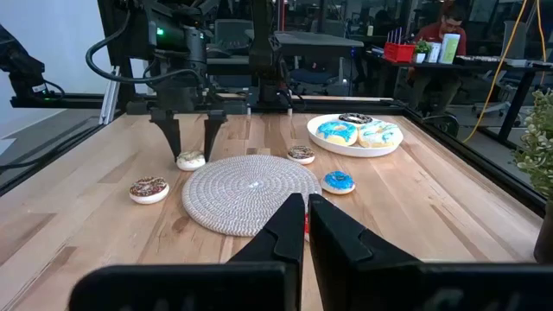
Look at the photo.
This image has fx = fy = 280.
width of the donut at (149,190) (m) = 0.051
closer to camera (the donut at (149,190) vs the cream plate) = donut
